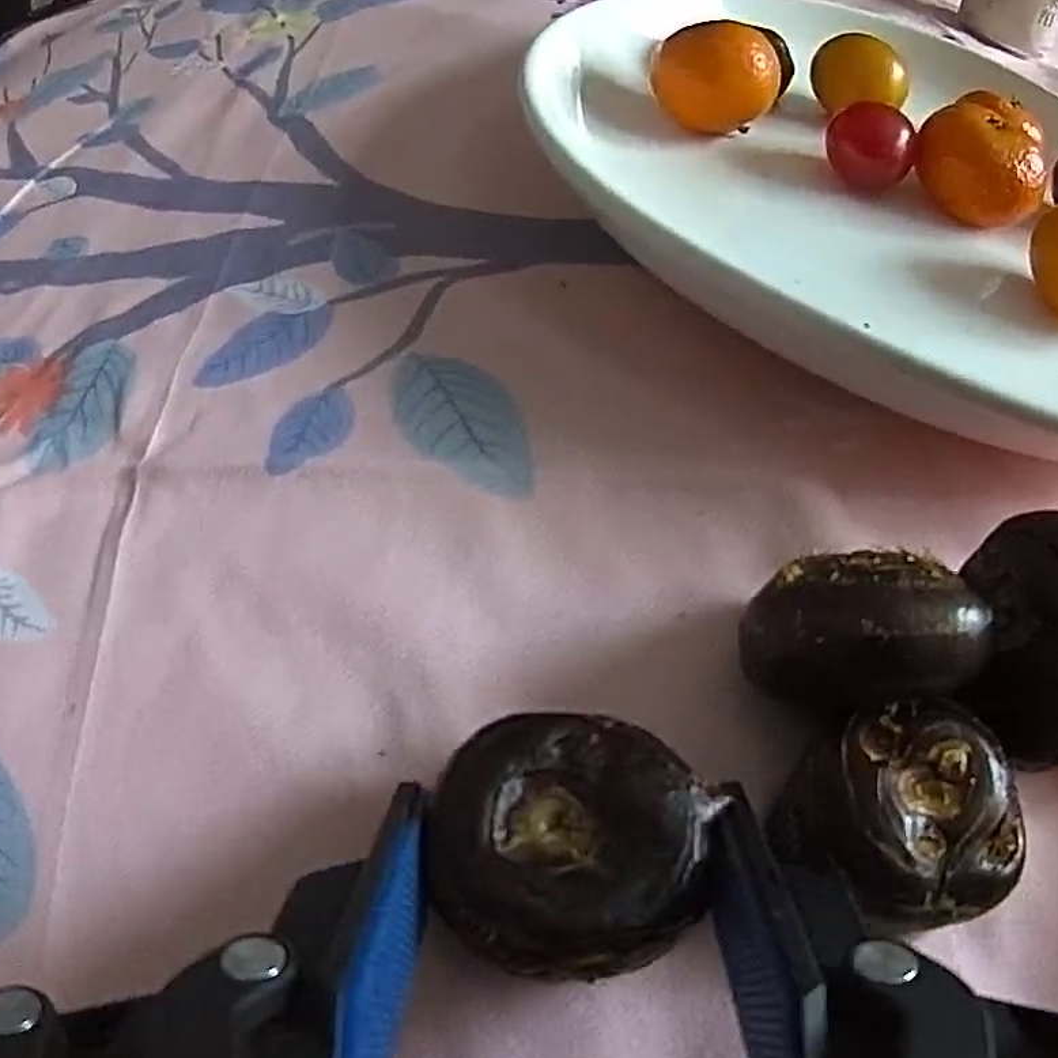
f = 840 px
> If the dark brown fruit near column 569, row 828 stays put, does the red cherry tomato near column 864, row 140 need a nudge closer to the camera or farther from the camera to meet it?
closer
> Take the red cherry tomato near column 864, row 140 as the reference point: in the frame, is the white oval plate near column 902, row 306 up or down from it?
down
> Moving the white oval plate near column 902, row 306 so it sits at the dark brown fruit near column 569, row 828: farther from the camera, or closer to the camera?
closer
